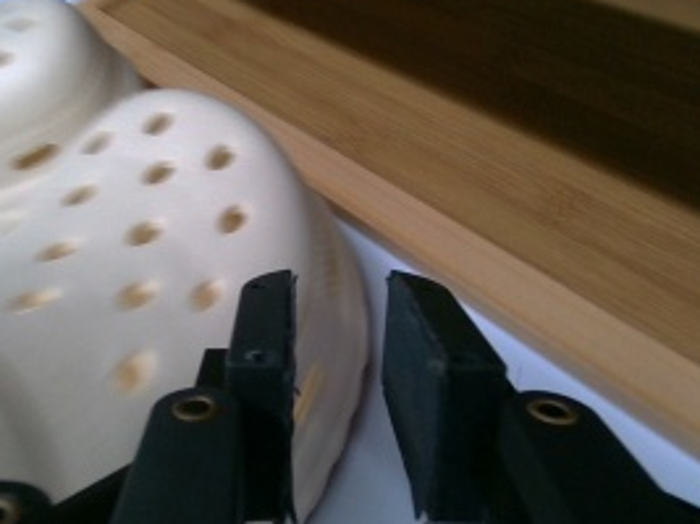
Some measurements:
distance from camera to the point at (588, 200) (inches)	8.4
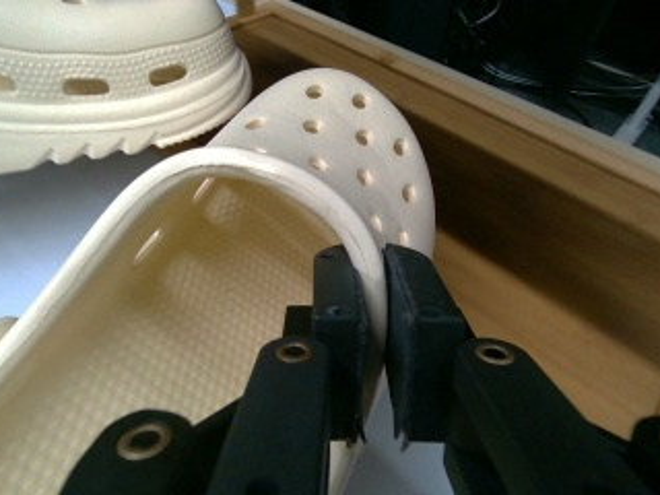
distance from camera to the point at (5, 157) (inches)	8.3
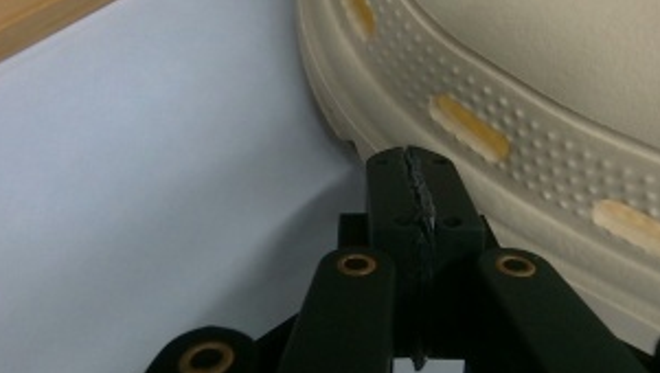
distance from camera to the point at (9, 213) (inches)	4.9
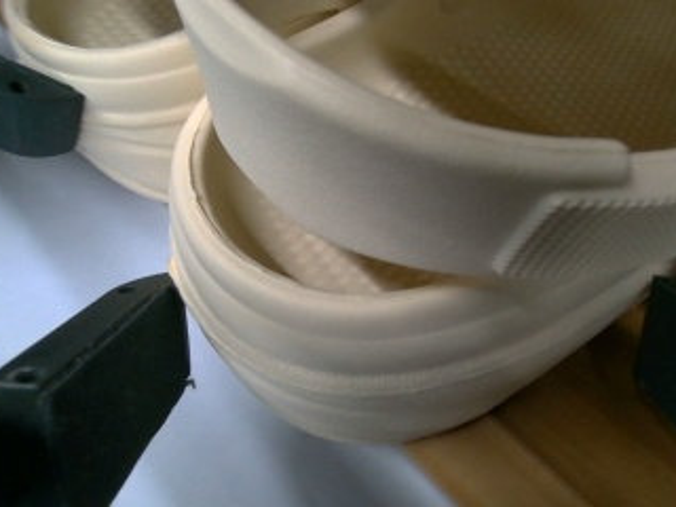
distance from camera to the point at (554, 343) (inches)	3.0
